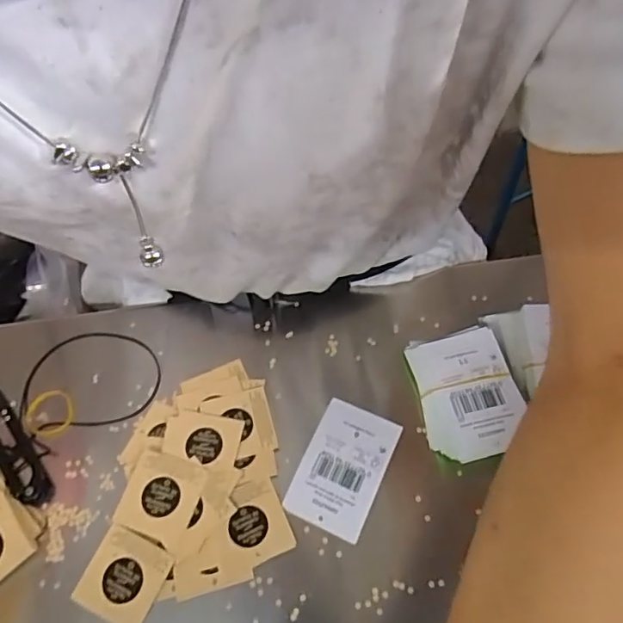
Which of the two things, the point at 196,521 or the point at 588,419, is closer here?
the point at 588,419

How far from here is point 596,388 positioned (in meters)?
0.181

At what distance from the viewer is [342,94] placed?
0.158 meters

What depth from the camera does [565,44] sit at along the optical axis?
0.470ft

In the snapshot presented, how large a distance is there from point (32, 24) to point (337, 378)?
1.119ft

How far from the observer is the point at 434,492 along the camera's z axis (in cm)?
45.9

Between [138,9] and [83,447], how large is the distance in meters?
0.281

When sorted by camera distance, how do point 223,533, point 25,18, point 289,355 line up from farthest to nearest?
point 289,355, point 223,533, point 25,18

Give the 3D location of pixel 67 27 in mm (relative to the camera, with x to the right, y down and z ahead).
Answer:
(-68, -79, 149)

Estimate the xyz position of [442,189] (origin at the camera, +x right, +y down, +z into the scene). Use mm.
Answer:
(59, -55, 240)

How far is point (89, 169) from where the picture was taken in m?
0.172

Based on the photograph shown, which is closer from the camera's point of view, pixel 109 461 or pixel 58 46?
pixel 58 46

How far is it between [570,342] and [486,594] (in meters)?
0.090

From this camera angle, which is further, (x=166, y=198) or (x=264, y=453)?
(x=264, y=453)

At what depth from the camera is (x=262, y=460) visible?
1.091ft

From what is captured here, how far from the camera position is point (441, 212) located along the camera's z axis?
0.251 meters

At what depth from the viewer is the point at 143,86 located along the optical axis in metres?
0.154

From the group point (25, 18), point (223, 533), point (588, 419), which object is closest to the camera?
point (25, 18)

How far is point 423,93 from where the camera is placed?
0.158 m

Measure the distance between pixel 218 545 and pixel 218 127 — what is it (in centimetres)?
23.6

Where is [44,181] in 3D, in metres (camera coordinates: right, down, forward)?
(-0.091, -0.044, 0.181)

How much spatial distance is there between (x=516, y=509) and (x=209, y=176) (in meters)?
0.163

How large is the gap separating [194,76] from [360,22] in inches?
1.89
